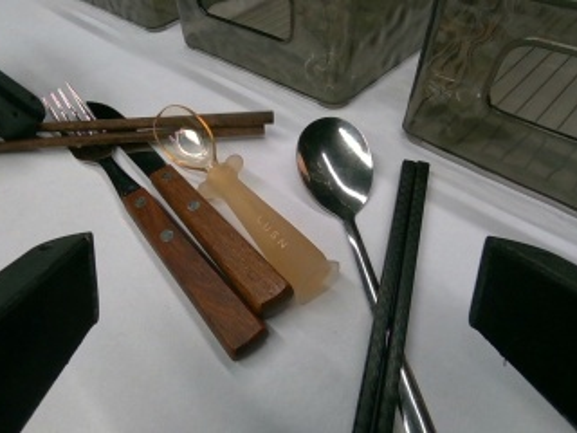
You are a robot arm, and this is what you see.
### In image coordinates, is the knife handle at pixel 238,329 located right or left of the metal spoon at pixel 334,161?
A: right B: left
B: left

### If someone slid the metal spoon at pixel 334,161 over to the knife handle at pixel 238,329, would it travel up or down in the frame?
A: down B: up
A: down

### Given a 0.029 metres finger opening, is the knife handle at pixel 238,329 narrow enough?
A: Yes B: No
A: Yes

